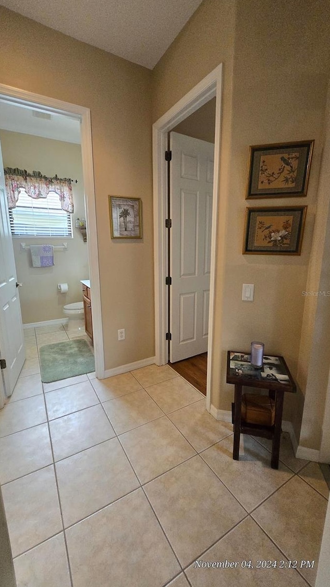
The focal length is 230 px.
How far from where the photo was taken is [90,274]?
2.14 m

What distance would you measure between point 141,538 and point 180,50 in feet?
10.0

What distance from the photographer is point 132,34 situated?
1726mm

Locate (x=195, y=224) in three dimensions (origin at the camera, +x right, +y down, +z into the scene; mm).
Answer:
(325, -735, 2453)

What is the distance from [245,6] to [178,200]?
1261 mm

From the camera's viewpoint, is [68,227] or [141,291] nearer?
[141,291]

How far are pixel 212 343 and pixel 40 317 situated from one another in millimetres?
3085

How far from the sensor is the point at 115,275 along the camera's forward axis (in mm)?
2239

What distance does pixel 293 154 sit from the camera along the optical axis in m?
1.33

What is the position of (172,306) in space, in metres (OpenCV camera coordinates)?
(0.08, 0.14, 2.48)

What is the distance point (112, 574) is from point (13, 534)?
509 millimetres

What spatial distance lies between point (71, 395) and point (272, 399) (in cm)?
167

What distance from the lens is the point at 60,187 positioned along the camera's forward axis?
357 centimetres

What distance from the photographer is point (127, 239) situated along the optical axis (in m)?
2.23

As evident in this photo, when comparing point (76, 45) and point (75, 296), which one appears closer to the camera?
point (76, 45)

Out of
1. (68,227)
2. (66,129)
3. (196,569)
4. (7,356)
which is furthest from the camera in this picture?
(68,227)

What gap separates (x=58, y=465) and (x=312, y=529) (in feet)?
4.58

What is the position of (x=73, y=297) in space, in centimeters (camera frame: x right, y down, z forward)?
(-159, 8, 400)

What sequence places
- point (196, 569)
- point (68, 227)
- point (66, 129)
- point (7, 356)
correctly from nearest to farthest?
point (196, 569) → point (7, 356) → point (66, 129) → point (68, 227)

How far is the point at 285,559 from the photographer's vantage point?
996 millimetres

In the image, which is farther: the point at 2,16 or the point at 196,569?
the point at 2,16

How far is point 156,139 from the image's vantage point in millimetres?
2146

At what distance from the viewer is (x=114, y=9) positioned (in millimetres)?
1533
